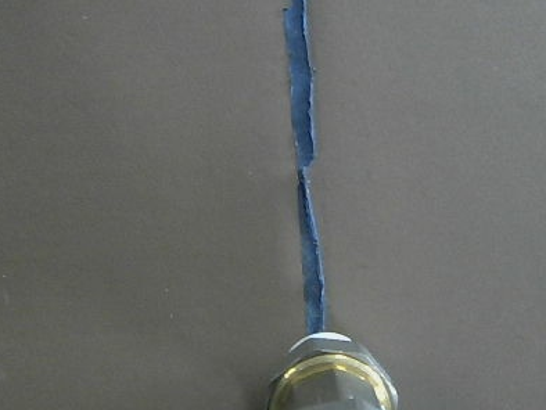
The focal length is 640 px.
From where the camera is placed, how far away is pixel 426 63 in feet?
0.755

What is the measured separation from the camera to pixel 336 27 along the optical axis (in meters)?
0.229

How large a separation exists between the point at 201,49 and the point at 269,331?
10.4 centimetres

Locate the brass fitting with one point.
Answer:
[329,388]

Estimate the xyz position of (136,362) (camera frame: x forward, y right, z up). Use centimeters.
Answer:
(23.6, -4.9, -5.6)

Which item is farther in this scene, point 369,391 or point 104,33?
point 104,33

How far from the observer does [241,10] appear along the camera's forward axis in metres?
0.228

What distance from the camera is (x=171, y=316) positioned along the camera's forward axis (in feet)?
0.771

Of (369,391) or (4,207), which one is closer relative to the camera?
(369,391)

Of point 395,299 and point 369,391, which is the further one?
point 395,299

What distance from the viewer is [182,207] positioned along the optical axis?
0.233 meters

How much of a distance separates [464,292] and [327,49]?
0.102 meters

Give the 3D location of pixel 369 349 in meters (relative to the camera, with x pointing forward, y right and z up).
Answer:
(0.235, 0.035, -0.053)

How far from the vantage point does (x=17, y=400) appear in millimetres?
236

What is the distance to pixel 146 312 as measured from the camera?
9.24 inches

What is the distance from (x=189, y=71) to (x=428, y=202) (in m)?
0.099

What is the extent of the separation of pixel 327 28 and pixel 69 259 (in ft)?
0.405

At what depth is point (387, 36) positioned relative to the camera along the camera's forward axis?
229 mm
